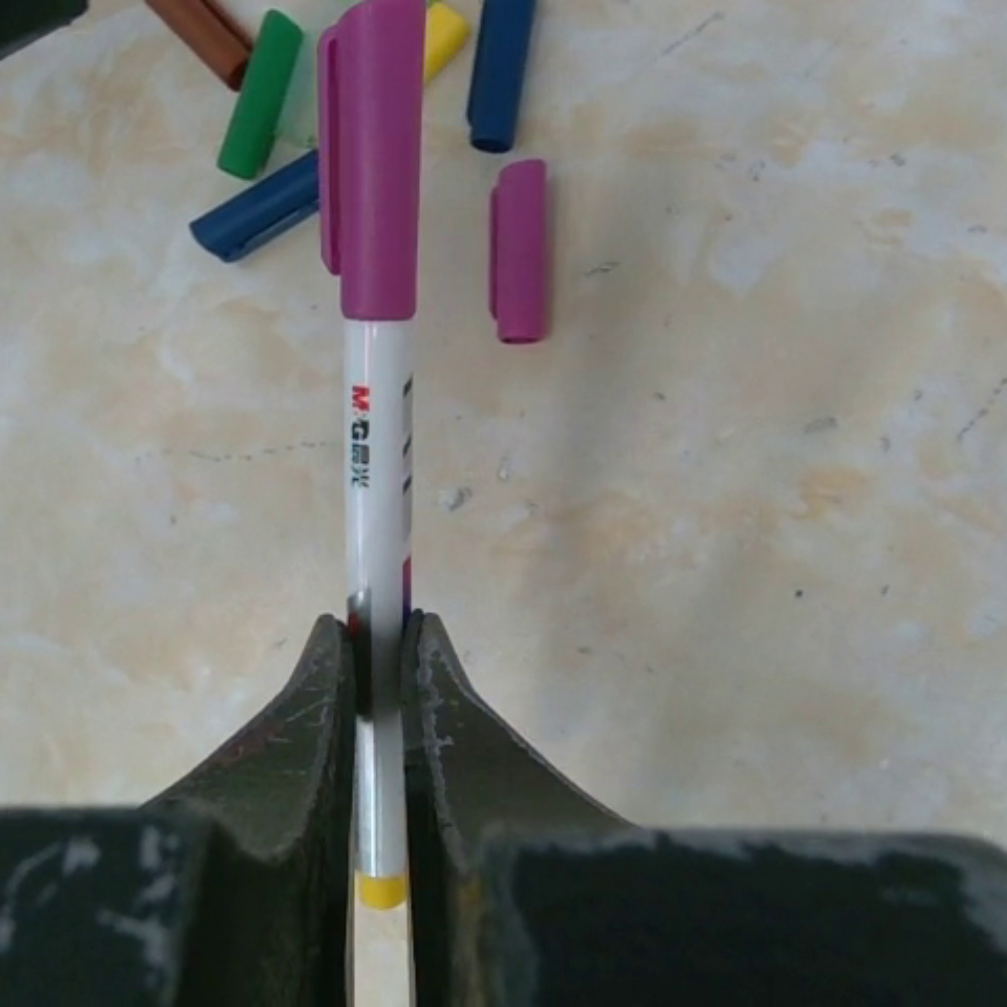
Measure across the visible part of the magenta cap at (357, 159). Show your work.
True size ≈ 1.4 cm
Edges: (320, 158), (419, 161)
Size in the image = √((419 - 320)² + (161 - 158)²) = 99 px
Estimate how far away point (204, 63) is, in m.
0.25
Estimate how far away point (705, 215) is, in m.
0.21
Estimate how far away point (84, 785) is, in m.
0.27
